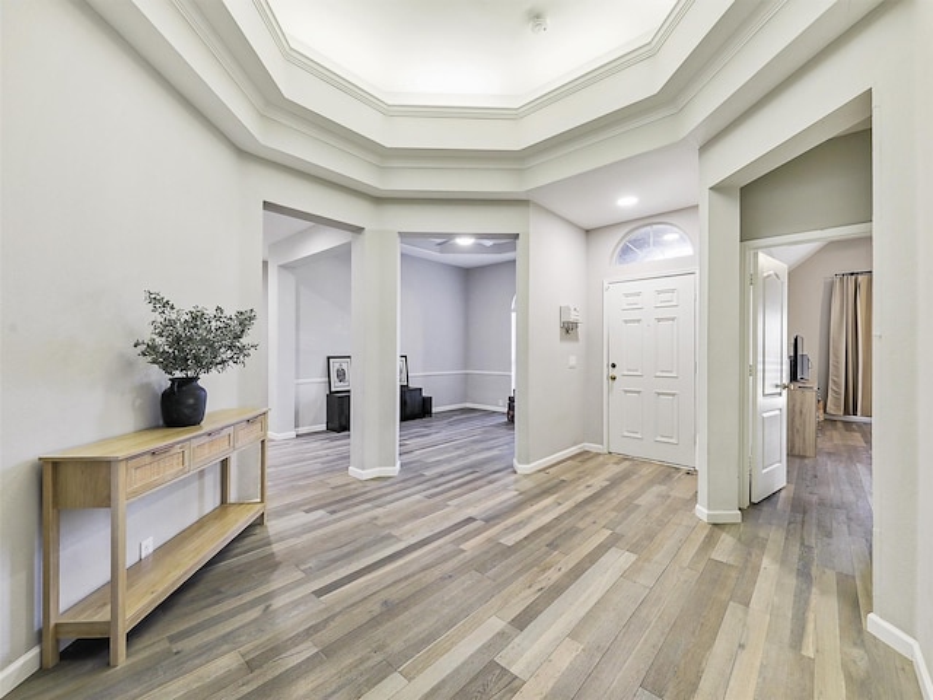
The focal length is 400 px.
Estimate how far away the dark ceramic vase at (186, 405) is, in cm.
212.7
